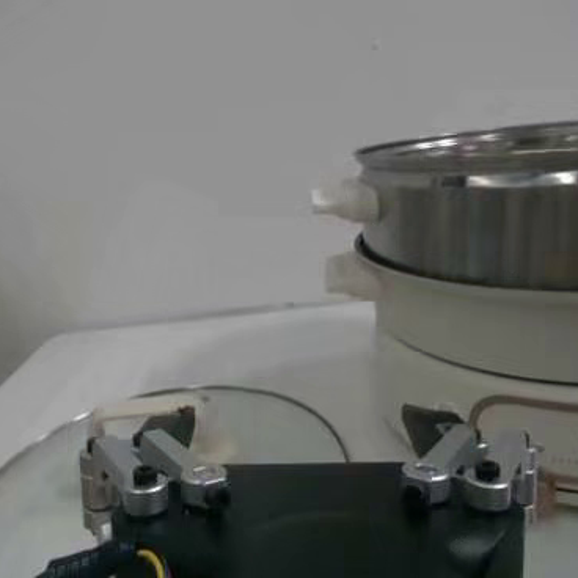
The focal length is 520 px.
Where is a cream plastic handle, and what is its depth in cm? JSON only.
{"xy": [343, 200], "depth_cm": 36.5}
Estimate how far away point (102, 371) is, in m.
0.598
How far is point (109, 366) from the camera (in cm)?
61.1
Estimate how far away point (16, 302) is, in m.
0.726
